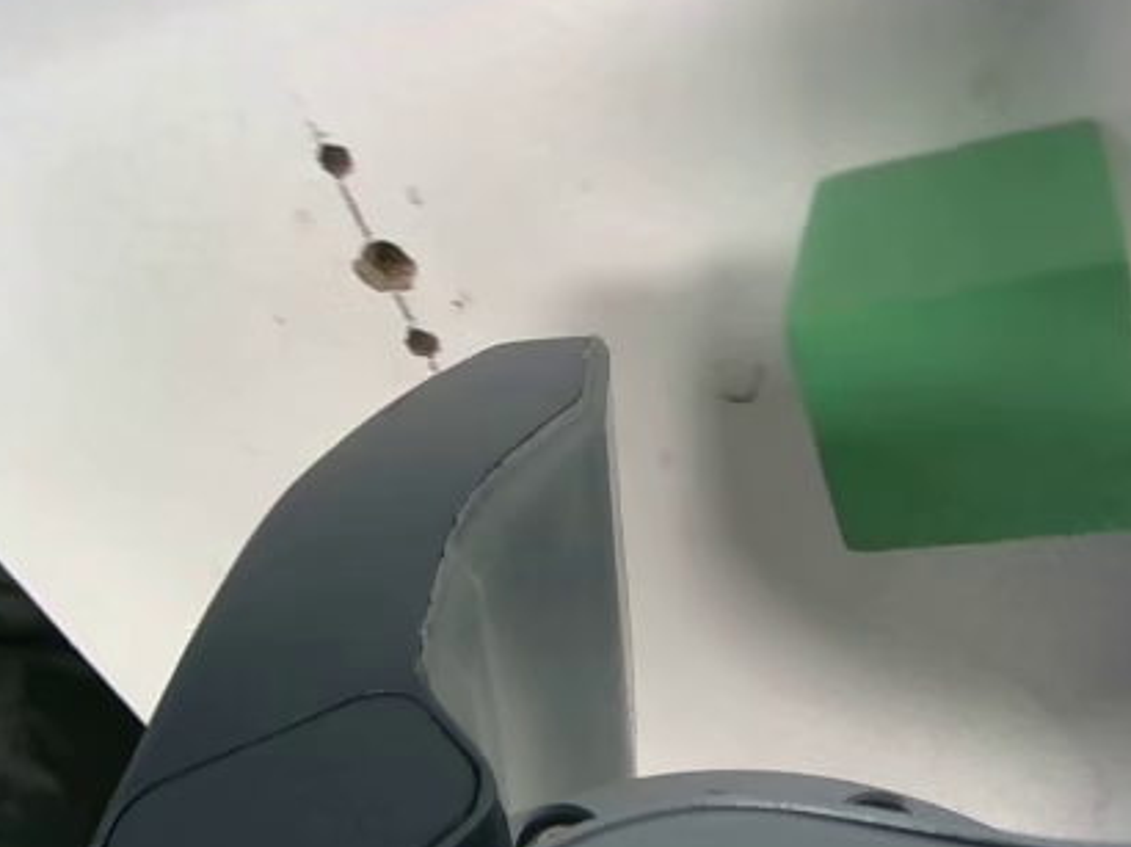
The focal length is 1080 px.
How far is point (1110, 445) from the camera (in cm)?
12.6
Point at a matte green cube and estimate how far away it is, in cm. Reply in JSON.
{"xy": [964, 321], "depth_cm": 12.3}
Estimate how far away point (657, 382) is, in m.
0.191
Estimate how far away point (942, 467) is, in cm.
13.5
